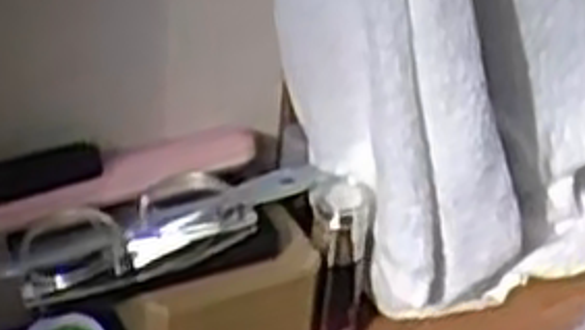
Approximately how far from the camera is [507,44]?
3.217ft

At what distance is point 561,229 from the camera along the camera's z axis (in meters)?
1.041

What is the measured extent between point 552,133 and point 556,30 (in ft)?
0.272

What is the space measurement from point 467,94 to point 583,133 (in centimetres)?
21.9

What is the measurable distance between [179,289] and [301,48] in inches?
6.66

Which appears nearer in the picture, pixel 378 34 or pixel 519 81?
pixel 378 34

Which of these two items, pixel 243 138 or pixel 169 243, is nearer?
pixel 169 243

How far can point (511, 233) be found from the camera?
3.038ft

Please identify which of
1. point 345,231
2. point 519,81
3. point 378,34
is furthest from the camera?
point 519,81

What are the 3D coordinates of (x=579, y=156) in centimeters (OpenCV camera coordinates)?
(21.2, -0.6, 105.0)

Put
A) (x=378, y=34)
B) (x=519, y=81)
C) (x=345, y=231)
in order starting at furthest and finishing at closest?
(x=519, y=81) > (x=345, y=231) > (x=378, y=34)

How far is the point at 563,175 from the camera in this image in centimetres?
104.3

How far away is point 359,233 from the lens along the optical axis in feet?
2.990

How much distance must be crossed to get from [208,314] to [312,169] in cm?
12.0

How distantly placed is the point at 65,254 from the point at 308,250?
0.152m

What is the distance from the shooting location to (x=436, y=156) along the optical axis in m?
0.875

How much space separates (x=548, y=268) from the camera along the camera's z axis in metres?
1.042

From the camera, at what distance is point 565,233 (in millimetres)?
1041

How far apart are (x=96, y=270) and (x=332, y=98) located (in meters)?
0.194

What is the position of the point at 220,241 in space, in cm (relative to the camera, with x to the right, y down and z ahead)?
(-4.4, 4.7, 86.5)

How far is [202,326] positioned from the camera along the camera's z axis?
2.870 ft

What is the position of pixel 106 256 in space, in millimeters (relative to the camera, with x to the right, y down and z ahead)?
(-112, 55, 851)

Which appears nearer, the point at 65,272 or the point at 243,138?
the point at 65,272
